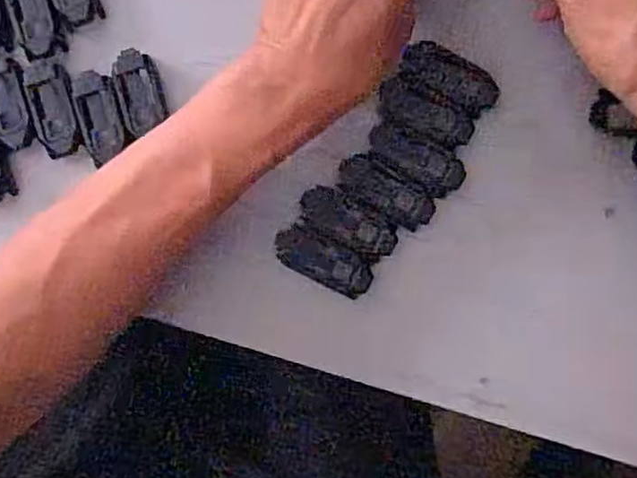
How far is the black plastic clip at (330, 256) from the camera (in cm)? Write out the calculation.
Edges: (275, 236), (370, 285)
Physical size ≈ 5.4 cm
Size in the image = √((370 − 275)² + (285 − 236)²) = 107 px
Focal length ≈ 640 px
Depth = focal length × physical size / size in the image = 640 × 5.4 / 107 = 32.3 cm
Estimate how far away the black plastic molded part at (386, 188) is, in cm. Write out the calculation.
Edges: (340, 165), (430, 220)
Physical size ≈ 5.5 cm
Size in the image = √((430 − 340)² + (220 − 165)²) = 105 px
Depth = focal length × physical size / size in the image = 640 × 5.5 / 105 = 33.5 cm
